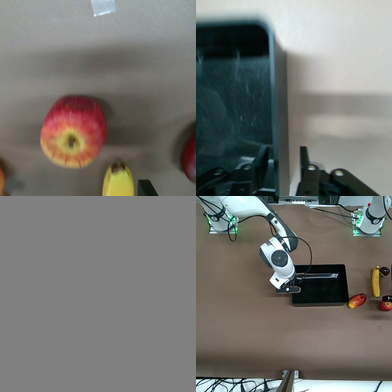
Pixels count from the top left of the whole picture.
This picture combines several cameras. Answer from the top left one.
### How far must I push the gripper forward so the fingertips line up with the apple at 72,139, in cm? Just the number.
6.2

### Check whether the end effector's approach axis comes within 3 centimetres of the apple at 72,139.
Yes.

